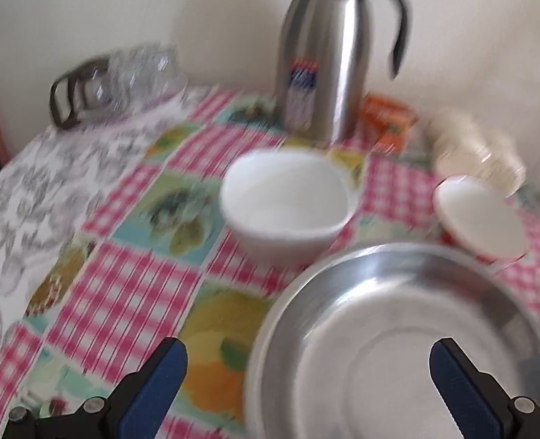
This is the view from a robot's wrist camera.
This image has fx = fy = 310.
| the steel plate at pixel x=403, y=391 z-depth | 6.6 inches. |
| less depth (the spot at pixel x=357, y=312 vs the white square bowl at pixel x=288, y=207) | The spot at pixel x=357, y=312. |
| the spot at pixel x=359, y=135 range from camera | 17.6 inches. |
| spatial distance the spot at pixel x=64, y=212 to the white square bowl at pixel x=288, y=207 | 11.1 inches. |
| front-most of the spot at pixel x=79, y=136, the spot at pixel x=253, y=217 | The spot at pixel x=253, y=217. |
